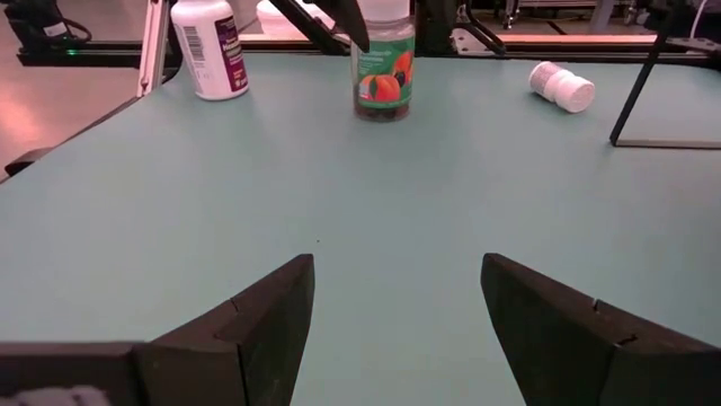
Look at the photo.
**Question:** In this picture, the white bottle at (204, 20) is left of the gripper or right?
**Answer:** Left.

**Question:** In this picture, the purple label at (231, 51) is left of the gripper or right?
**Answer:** Left.

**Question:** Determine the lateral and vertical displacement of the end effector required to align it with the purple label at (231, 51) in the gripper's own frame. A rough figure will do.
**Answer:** Left: 16 centimetres, then up: 8 centimetres.

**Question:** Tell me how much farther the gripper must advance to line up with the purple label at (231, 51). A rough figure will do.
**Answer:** About 35 centimetres.

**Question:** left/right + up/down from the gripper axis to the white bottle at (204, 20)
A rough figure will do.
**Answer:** Left: 18 centimetres, then up: 10 centimetres.

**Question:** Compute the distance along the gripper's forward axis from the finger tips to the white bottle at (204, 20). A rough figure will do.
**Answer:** About 33 centimetres.

